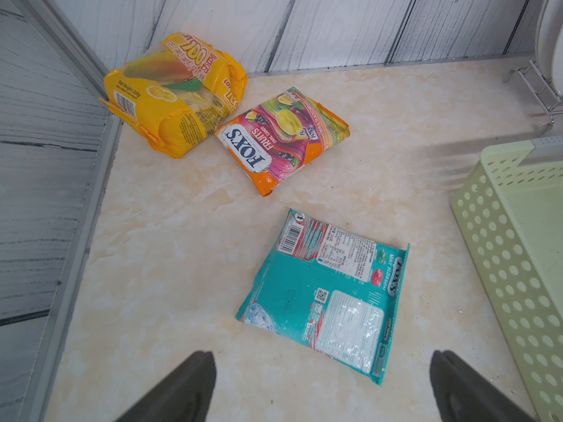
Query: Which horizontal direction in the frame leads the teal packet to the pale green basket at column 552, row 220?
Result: Right.
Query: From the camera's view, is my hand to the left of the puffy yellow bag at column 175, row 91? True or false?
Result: False.
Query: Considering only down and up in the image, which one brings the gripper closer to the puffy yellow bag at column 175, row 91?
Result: Up.
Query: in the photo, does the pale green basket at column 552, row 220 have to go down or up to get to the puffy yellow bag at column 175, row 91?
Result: Up.
